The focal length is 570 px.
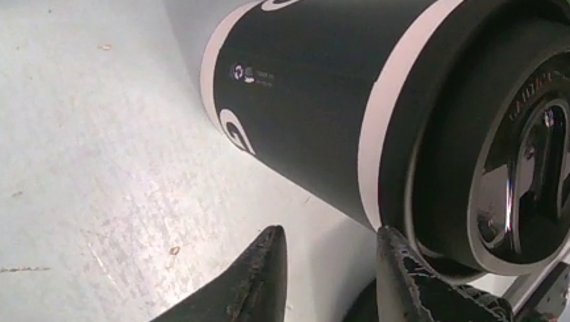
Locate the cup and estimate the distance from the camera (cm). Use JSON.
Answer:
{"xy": [328, 103], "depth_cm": 15.5}

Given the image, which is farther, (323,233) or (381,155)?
(323,233)

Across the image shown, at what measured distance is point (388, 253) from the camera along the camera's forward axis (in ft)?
0.392

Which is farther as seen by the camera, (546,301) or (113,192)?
(546,301)

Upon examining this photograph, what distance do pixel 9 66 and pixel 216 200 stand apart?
0.096m

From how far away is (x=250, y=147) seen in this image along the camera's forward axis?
7.90 inches

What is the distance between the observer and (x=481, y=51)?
0.446 feet

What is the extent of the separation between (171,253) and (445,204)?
134mm

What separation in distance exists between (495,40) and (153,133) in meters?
0.129

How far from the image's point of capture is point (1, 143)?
0.182 meters

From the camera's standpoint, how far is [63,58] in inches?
7.37

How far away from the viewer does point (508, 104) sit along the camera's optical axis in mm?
130

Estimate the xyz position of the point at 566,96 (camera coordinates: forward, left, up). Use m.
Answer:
(0.146, -0.076, 0.017)

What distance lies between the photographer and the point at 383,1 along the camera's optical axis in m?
0.164

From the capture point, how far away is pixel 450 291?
0.096m

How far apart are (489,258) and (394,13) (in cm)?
7.0

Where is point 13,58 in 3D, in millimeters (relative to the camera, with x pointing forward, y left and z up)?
(178, 81, 31)

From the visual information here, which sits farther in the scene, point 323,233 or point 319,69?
point 323,233
